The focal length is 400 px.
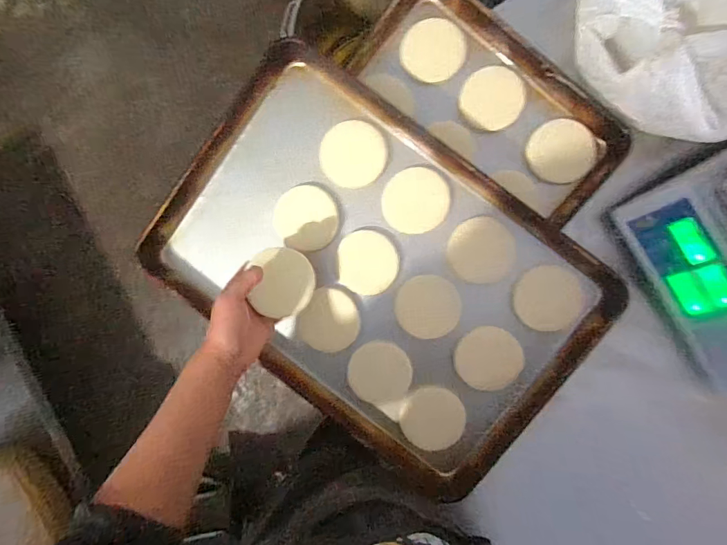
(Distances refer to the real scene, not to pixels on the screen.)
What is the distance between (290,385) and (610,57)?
668 millimetres

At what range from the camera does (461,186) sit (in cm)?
57.0

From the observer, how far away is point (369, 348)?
61.0cm

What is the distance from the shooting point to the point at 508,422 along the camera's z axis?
1.913 feet

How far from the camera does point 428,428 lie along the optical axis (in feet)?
1.99

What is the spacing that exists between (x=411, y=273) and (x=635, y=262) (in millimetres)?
345

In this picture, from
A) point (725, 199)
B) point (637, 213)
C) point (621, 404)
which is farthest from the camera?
point (621, 404)

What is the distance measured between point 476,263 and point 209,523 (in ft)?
1.55

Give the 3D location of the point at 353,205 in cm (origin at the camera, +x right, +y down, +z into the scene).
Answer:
(-1.5, -10.1, 60.5)

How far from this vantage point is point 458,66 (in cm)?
62.1

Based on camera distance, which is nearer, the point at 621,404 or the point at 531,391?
the point at 531,391

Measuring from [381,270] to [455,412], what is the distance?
24.0 centimetres

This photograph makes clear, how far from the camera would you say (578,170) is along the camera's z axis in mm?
604

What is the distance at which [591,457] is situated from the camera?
739mm

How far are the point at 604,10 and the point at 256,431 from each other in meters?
0.76

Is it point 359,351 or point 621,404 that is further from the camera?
point 621,404

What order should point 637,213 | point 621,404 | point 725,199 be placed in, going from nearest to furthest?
point 725,199 < point 637,213 < point 621,404

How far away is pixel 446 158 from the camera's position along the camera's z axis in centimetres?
57.5

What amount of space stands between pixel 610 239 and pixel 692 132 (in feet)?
0.57

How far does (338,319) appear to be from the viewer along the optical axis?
1.988 ft

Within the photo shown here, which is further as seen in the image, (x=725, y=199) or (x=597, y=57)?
(x=597, y=57)

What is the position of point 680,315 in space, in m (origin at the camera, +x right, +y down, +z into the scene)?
(0.472, 0.064, 0.598)

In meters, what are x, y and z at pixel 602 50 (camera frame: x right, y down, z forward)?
(0.346, -0.322, 0.582)
